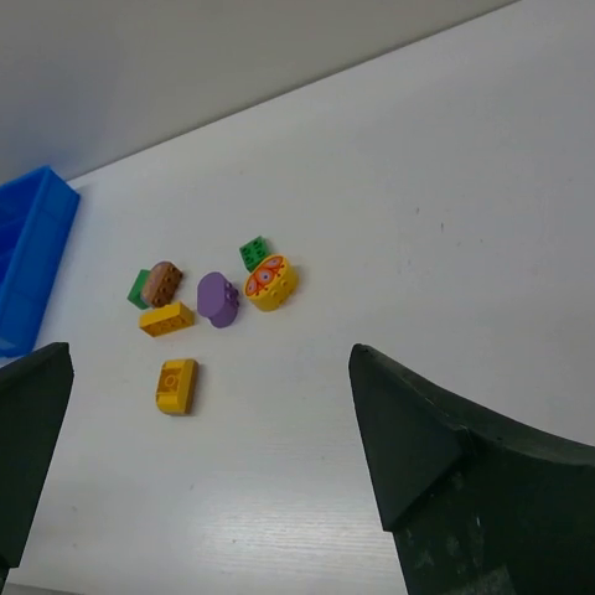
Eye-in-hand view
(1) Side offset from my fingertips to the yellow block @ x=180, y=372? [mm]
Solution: The off-center distance of the yellow block @ x=180, y=372 from the gripper centerline is 50 millimetres to the left.
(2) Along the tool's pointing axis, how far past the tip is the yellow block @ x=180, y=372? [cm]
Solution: Depth-wise, along the approach, the yellow block @ x=180, y=372 lies in front of the fingers by 21.1 centimetres.
